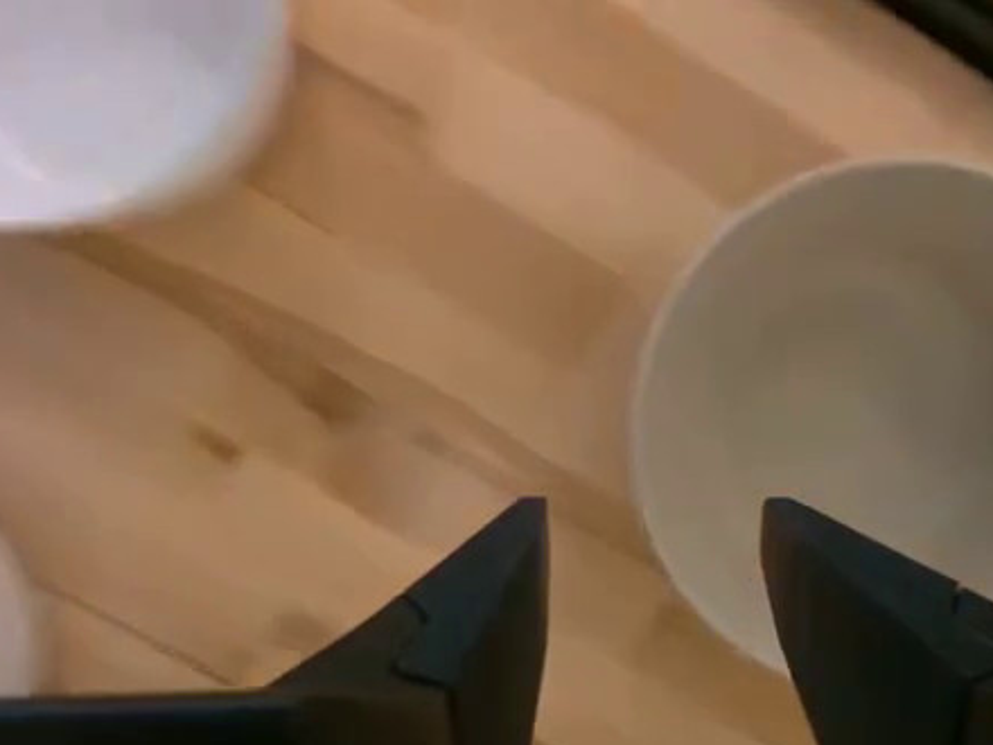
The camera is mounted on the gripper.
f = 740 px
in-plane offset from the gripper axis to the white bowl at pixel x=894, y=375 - 10.4cm right, 3.6cm down
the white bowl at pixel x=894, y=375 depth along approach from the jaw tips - 18.2cm
